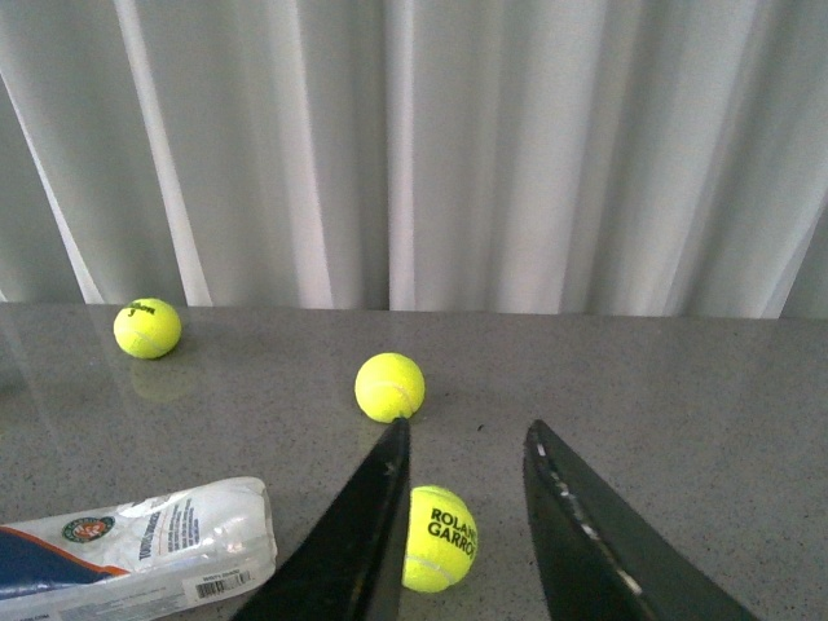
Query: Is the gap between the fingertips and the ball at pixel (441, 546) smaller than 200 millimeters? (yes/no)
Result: No
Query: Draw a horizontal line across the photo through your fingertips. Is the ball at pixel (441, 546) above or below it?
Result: Below
